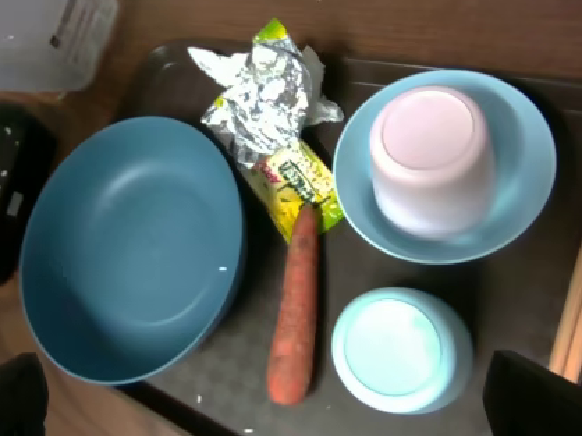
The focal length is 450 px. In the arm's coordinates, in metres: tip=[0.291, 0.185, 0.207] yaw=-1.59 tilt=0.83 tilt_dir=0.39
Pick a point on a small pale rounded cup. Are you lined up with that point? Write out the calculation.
Small pale rounded cup: at (430, 141)
Going straight down, the gripper lands at: (367, 380)
Gap right in the picture: about 0.041 m
Gap up in the picture: about 0.113 m
Picture right, in the arm's axes = (cos(yaw), sin(yaw)) = (cos(-1.59), sin(-1.59)) = (-0.019, -1.000)
Picture up, in the arm's axes = (-sin(yaw), cos(yaw)) = (1.000, -0.019)
Move = gap right * picture right + gap up * picture up = 0.041 * (-0.019, -1.000) + 0.113 * (1.000, -0.019) = (0.112, -0.043) m
New position = tip + move = (0.291, 0.185) + (0.112, -0.043) = (0.403, 0.142) m
Length of the move = sqrt(0.112^2 + (-0.043)^2) = 0.120 m
Lined up (within 0.02 m)? 0.120 >= 0.02, so no
